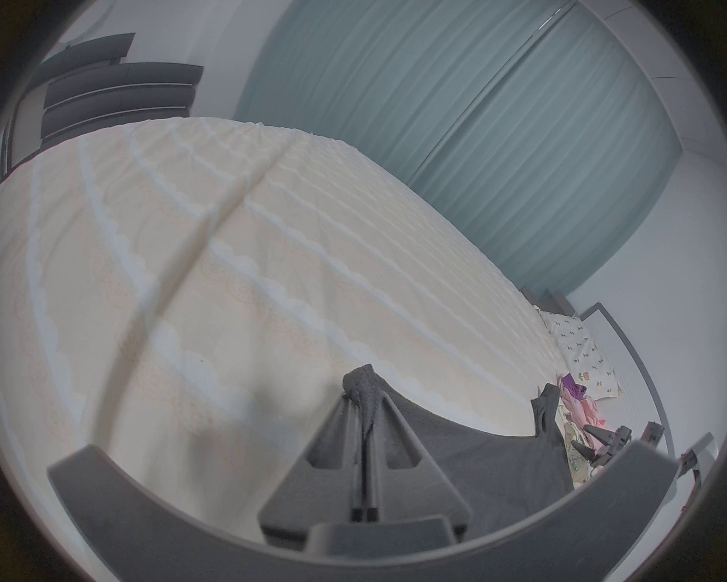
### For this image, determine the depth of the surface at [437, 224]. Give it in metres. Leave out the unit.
0.699

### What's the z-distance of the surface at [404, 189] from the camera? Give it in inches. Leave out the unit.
32.6

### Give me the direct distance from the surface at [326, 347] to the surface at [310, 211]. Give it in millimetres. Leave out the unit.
186

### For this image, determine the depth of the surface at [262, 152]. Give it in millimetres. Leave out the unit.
292

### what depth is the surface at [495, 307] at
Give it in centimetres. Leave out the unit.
46.4

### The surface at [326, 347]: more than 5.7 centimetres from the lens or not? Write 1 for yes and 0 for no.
1

